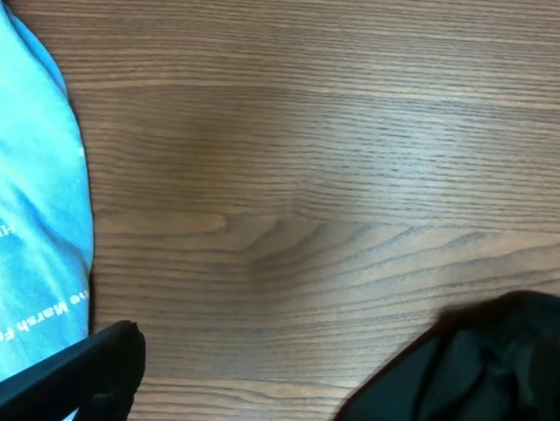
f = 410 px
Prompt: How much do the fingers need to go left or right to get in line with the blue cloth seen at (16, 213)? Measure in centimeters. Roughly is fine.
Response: 21 to the left

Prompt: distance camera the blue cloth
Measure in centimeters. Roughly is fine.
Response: 26

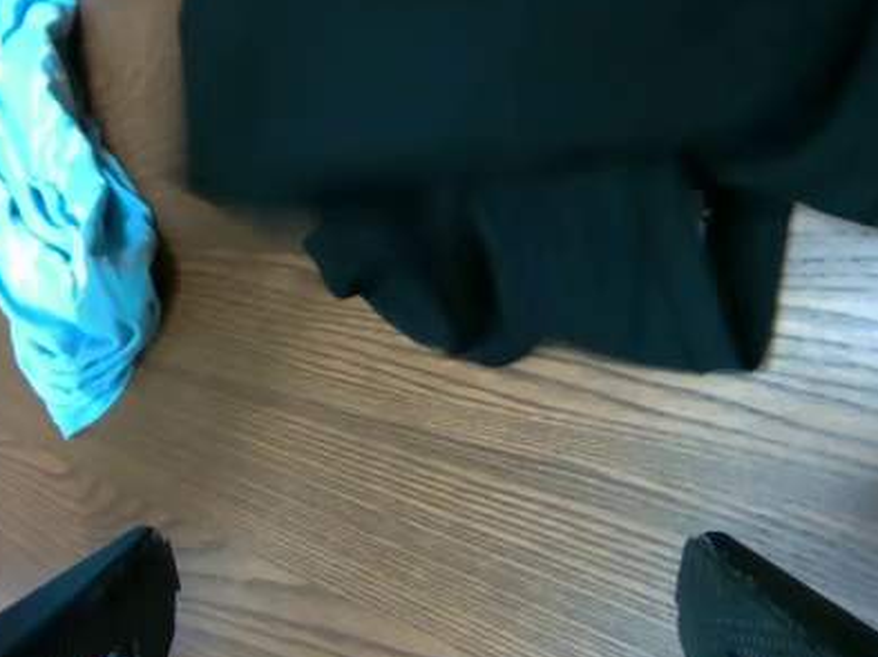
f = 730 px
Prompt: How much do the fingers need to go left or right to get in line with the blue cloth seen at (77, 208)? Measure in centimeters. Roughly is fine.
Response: 22 to the left

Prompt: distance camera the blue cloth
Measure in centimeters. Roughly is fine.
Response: 44

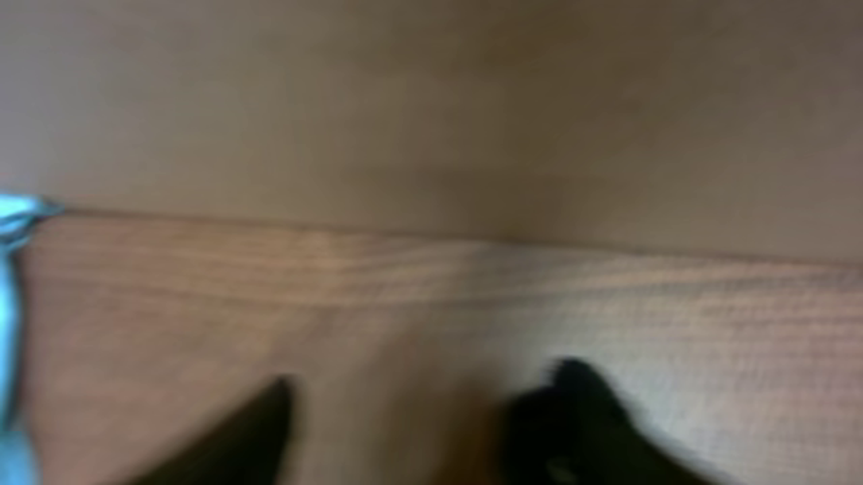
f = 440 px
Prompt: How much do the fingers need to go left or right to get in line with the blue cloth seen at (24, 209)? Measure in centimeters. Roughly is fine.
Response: 26 to the left

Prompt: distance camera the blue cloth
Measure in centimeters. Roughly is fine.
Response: 28

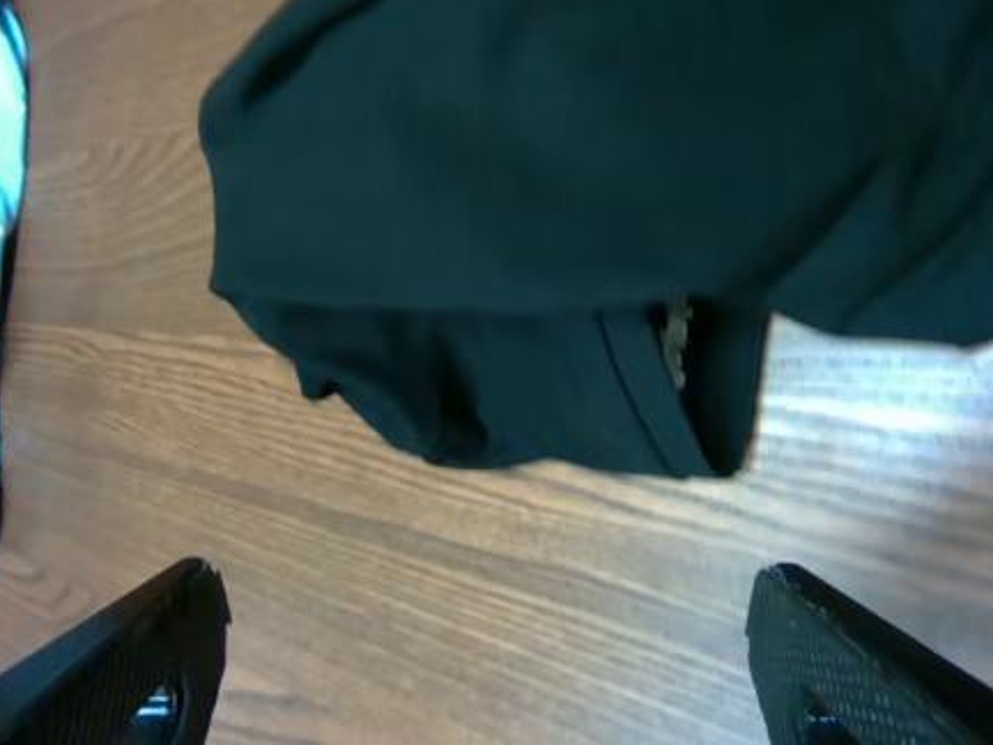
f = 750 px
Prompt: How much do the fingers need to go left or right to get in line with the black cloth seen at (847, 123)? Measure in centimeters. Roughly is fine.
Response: 9 to the right

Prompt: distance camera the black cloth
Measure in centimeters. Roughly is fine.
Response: 19

